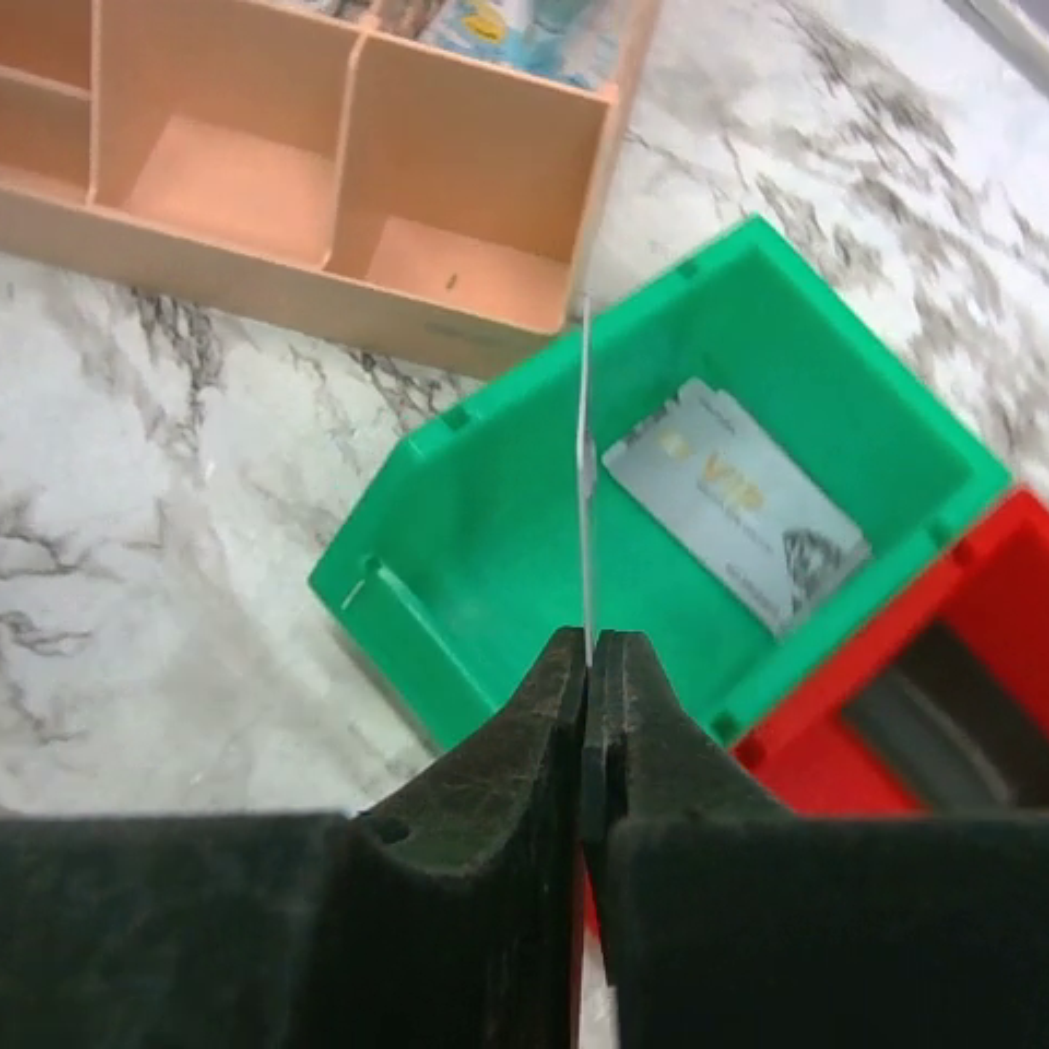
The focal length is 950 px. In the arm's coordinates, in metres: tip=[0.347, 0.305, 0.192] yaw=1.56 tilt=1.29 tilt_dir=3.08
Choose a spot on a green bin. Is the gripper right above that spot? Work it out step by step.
Green bin: pixel (433, 547)
Spot straight below the gripper: (531, 802)
Offset right in the image ≈ -0.036 m
Offset up in the image ≈ 0.078 m
Image right, in the arm's axes = (cos(yaw), sin(yaw)) = (cos(1.56), sin(1.56)) = (0.011, 1.000)
Image up, in the arm's axes = (-sin(yaw), cos(yaw)) = (-1.000, 0.011)
Move = offset right × image right + offset up × image up = -0.036 × (0.011, 1.000) + 0.078 × (-1.000, 0.011) = (-0.078, -0.035) m
Goal = tip + move = (0.347, 0.305) + (-0.078, -0.035) = (0.269, 0.270) m
Distance to move = √((-0.078)² + (-0.035)²) = 0.085 m
Lined up (within 0.02 m)? 0.085 ≥ 0.02, so no
